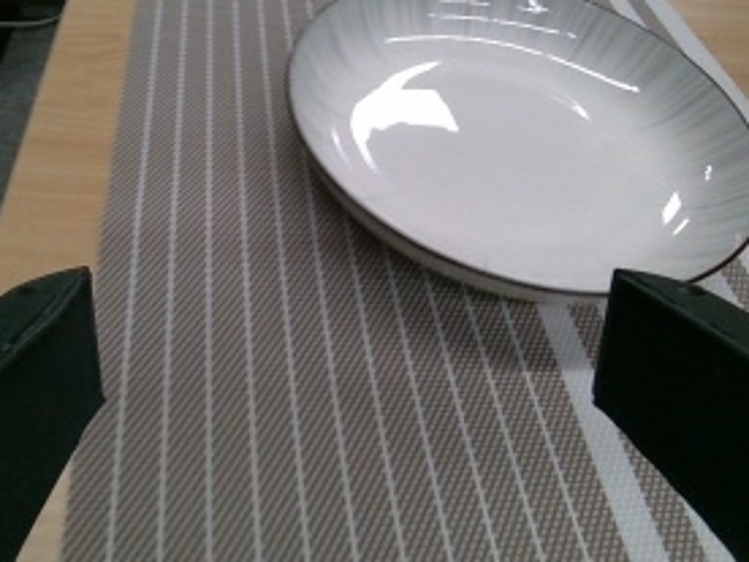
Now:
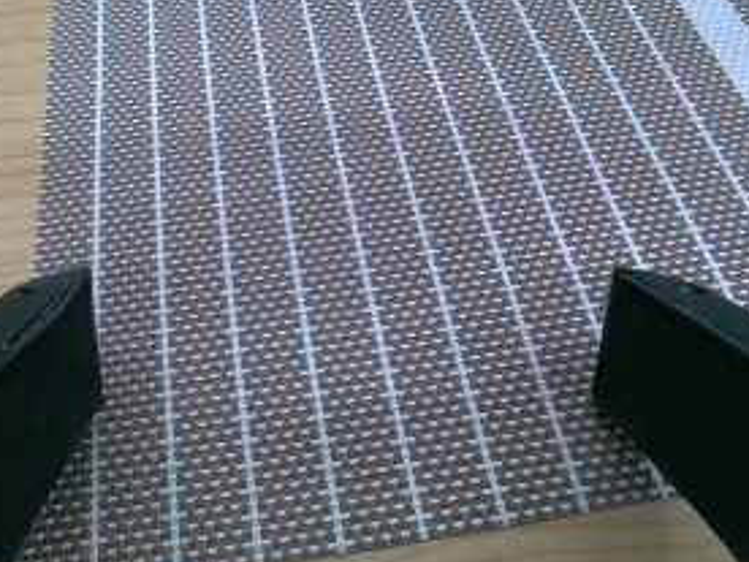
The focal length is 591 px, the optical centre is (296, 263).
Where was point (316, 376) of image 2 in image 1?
out of view
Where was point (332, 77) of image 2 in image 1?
[305, 450]
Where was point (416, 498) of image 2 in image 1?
out of view
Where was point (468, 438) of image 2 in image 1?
out of view
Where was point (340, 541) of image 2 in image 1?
out of view
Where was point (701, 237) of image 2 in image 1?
out of view
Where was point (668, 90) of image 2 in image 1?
[559, 496]
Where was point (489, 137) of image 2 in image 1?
[421, 528]
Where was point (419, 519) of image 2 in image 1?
out of view
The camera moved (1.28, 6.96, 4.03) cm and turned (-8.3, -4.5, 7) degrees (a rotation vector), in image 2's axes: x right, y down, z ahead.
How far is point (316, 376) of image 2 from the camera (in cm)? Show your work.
In image 1: out of view, so can't triangulate
Depth by eye: about 10.2 cm
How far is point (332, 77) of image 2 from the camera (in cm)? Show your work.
In image 1: (305, 450)
Lens distortion: small
With the camera's turn undone = (305, 450) rotated by (8.3, 4.5, -7) degrees = (367, 355)
Shift in y = 355 - 77 = 278 px
Pixels from centre = 355 - 263 = 92 px
Depth = (focal length * move down - pixels from centre * move ahead) / shift = (591 * 6.96 - 92 * 4.03) / 278 = (4113.36 - 370.76) / 278 = 3742.6 / 278 = 13.5 cm
